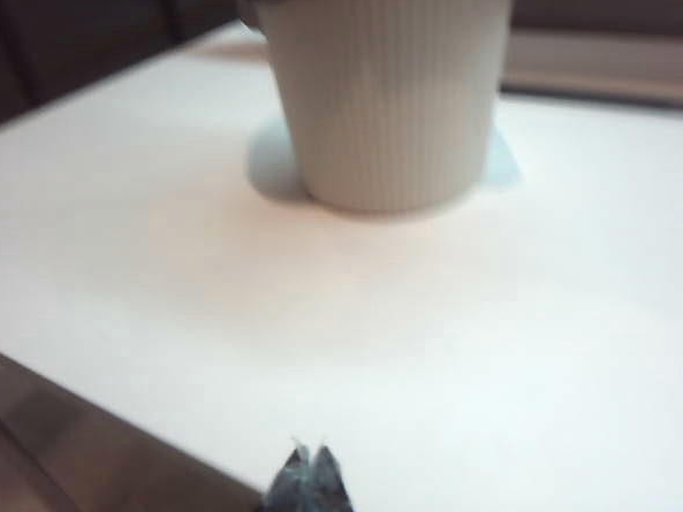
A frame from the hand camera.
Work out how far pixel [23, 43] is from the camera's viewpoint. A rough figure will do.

Along the camera's viewing axis, pixel [23, 43] is 2.78 m out.

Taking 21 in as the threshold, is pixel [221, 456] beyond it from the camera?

no

